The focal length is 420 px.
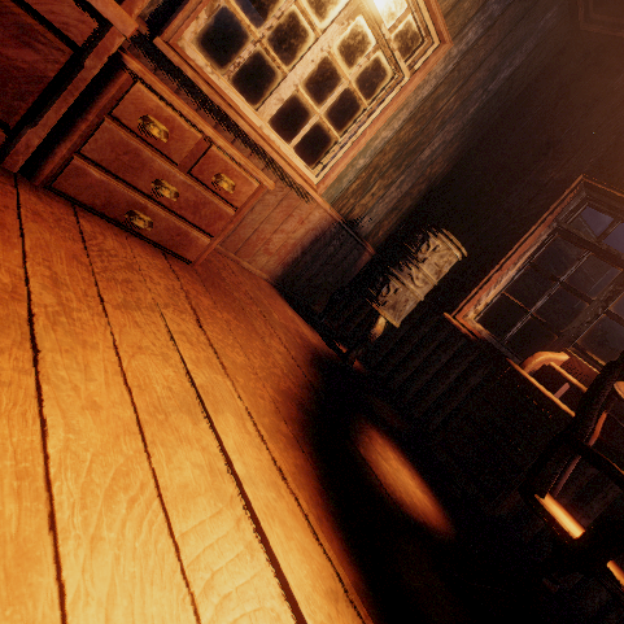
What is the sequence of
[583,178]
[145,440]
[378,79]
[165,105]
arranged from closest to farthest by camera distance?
[145,440], [165,105], [583,178], [378,79]

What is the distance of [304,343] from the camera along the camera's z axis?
2.95 metres

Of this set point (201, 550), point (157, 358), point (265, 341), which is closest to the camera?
point (201, 550)

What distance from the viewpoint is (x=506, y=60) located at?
3539mm

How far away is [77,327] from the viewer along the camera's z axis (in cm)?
127

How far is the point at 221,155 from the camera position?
7.03 feet

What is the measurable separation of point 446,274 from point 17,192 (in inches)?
122

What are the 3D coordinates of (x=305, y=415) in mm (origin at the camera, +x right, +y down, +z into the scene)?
(-22, 468, 1952)

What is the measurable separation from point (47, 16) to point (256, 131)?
136 cm

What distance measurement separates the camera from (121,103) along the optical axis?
1791mm

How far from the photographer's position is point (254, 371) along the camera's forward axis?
1.94 metres

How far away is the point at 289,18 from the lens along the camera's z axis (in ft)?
20.4

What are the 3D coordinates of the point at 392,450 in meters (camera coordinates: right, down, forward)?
(0.48, 0.80, 2.45)

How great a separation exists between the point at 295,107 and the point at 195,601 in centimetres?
1393

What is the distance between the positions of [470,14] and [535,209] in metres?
1.67

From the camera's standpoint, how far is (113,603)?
758 millimetres

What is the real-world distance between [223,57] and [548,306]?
563 inches

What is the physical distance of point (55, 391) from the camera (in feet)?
3.37

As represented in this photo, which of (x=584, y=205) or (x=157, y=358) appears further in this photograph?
(x=584, y=205)

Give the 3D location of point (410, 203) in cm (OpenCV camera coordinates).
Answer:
(101, -111, 407)

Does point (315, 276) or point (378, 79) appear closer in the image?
point (315, 276)

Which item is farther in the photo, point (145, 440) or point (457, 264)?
point (457, 264)

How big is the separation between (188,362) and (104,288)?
0.41m
